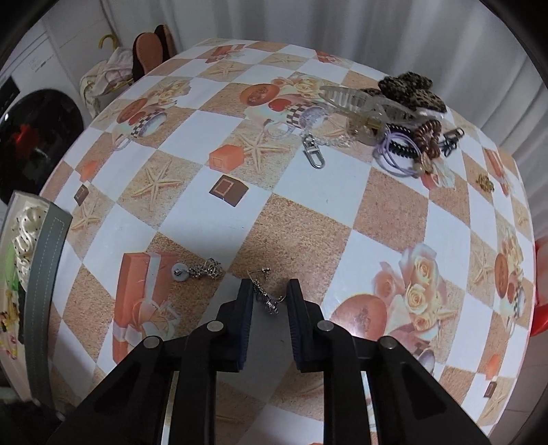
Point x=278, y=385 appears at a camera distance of 11 cm.
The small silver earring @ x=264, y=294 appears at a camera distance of 13 cm.
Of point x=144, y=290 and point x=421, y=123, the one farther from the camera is point x=421, y=123.
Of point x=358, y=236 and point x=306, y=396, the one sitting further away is point x=358, y=236.
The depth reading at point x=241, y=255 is 14 cm.
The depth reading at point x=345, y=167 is 16 cm.
